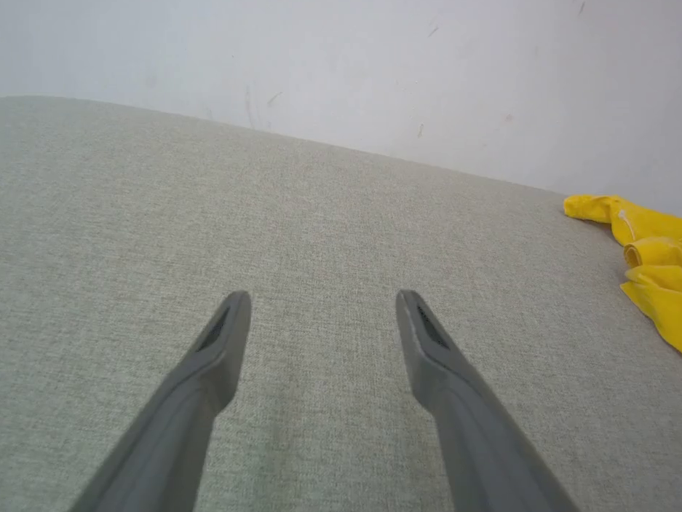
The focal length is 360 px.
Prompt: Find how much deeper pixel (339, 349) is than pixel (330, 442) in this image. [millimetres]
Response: approx. 30 mm

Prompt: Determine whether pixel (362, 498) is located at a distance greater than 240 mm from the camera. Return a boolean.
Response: false

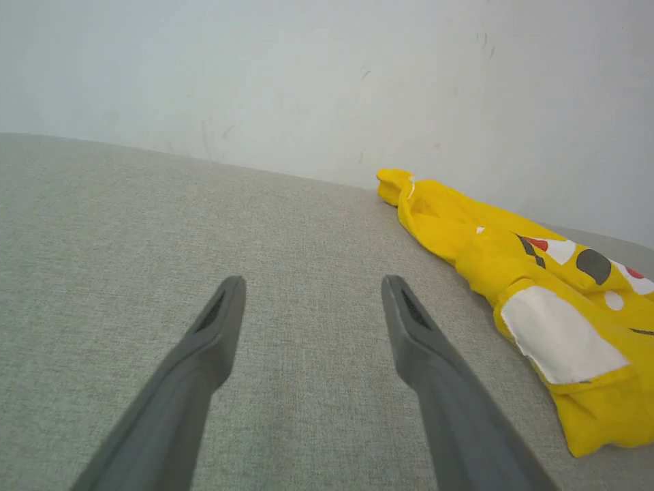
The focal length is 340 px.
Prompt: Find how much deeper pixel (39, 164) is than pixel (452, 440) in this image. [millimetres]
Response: approx. 258 mm

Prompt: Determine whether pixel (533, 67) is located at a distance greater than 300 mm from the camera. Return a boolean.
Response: true

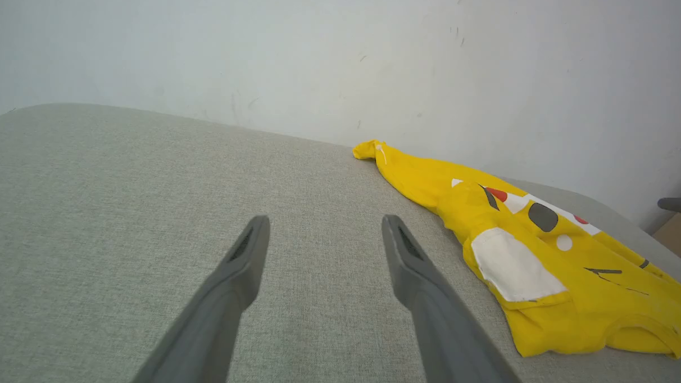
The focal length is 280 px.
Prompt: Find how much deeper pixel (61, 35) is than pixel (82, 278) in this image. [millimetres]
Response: approx. 290 mm

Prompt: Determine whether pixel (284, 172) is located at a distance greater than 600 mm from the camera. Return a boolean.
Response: false

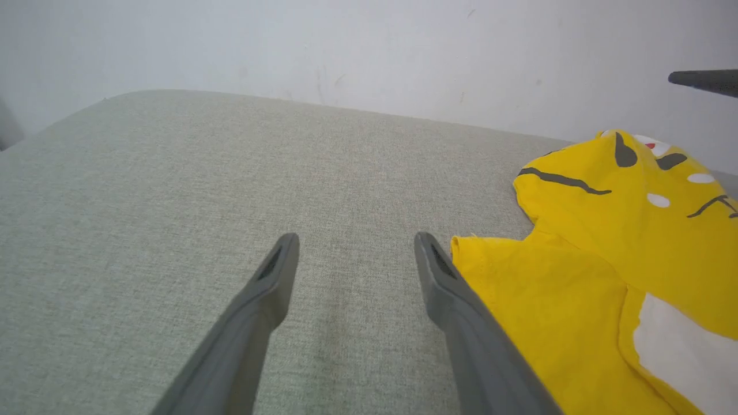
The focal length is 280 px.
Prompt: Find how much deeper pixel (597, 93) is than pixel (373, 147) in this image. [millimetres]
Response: approx. 219 mm

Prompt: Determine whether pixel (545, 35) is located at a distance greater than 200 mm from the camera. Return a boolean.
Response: true

